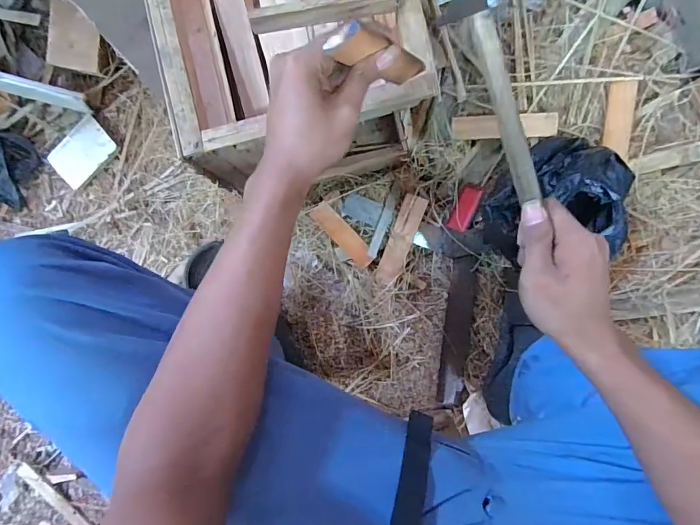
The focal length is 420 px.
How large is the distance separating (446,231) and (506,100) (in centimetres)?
37.2

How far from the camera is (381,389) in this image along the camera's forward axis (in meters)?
0.728

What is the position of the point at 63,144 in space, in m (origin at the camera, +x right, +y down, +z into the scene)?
(-0.552, -0.227, 0.776)

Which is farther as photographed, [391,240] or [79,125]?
[79,125]

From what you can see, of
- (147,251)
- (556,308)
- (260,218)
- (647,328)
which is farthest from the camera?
(147,251)

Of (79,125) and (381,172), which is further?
(79,125)

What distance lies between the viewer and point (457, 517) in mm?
376

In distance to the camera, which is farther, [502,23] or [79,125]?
[79,125]

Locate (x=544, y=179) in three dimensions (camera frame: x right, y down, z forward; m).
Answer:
(0.277, -0.119, 0.618)

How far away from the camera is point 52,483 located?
73.6cm

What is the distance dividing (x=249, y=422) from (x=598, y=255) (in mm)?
302

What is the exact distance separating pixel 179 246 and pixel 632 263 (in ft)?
2.453

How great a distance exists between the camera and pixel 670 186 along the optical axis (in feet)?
2.231

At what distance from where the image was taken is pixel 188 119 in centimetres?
44.6

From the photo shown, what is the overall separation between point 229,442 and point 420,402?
0.495 metres

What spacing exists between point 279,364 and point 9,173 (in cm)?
73.2

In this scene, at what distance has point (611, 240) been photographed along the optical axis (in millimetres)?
613

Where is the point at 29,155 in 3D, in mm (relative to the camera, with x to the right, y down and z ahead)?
(-615, -204, 770)

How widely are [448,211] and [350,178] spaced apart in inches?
6.68

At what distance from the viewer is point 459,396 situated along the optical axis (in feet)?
2.319

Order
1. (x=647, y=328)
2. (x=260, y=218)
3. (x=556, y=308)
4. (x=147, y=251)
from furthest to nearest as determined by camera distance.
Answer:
(x=147, y=251)
(x=647, y=328)
(x=556, y=308)
(x=260, y=218)

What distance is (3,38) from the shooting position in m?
0.760

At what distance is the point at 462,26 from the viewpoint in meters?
0.685
